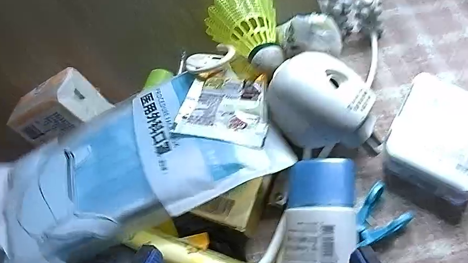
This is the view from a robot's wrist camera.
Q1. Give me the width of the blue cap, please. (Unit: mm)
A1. 29

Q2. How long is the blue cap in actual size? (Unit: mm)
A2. 41

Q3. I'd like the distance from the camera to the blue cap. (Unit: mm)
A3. 196

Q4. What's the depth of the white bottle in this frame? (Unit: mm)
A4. 187

